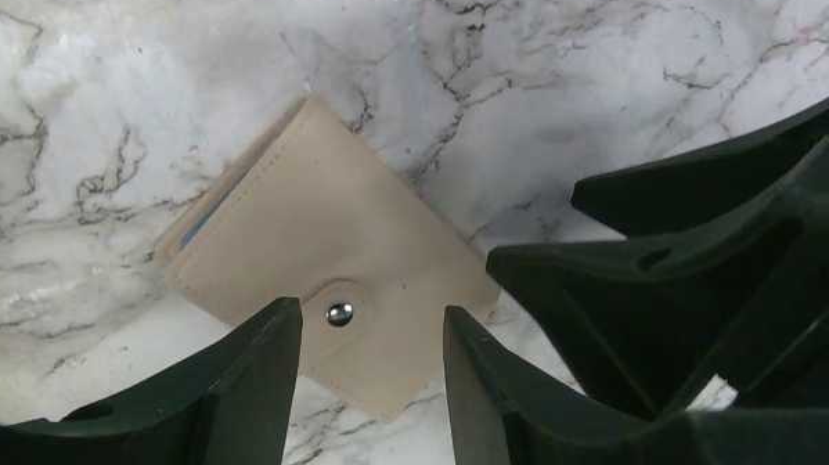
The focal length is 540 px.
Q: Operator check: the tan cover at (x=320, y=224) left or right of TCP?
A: left
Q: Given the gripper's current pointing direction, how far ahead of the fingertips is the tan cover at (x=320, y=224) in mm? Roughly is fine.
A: 41
